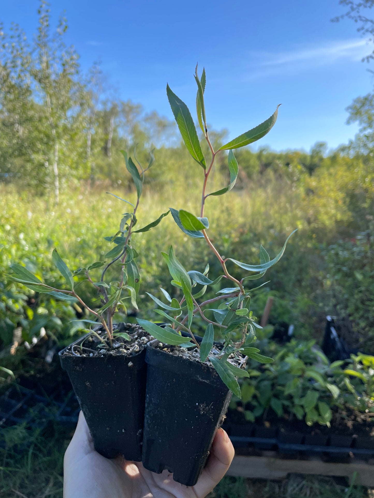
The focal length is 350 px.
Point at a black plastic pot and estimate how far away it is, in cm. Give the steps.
Location: (180, 414)
Edges: (179, 482), (181, 357)
Size in pixels = √((181 − 179)² + (482 − 357)²) = 125 px
Physical size ≈ 10.5 cm
Depth = focal length × physical size / size in pixels = 350 × 10.5 / 125 = 29.4 cm
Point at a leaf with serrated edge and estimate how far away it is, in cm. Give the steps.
Location: (186, 126)
Edges: (168, 84), (204, 168)
Size in pixels = √((204 − 168)² + (168 − 84)²) = 91 px
Physical size ≈ 5.8 cm
Depth = focal length × physical size / size in pixels = 350 × 5.8 / 91 = 22.3 cm
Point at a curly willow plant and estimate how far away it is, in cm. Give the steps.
Location: (185, 279)
Edges: (205, 73), (235, 394)
Size in pixels = √((235 − 205)² + (394 − 73)²) = 322 px
Physical size ≈ 23.4 cm
Depth = focal length × physical size / size in pixels = 350 × 23.4 / 322 = 25.4 cm
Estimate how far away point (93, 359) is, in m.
0.30
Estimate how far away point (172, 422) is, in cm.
30.2
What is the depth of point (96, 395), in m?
0.31
